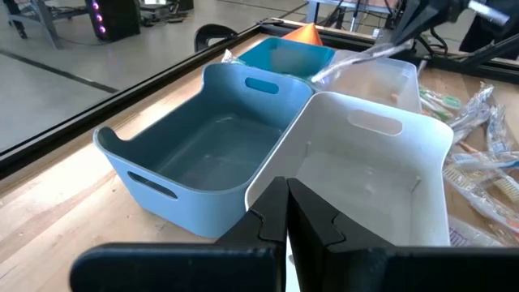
### For this image, determine the depth of the blue bin located at (x=186, y=165). I need it in inches.
11.9 inches

### how far till the fingertips are even with the white bin located at (x=362, y=149)
I need it in inches.
7.5 inches

### The gripper must shift which way to line up with the white bin located at (x=362, y=149), left or right?
right

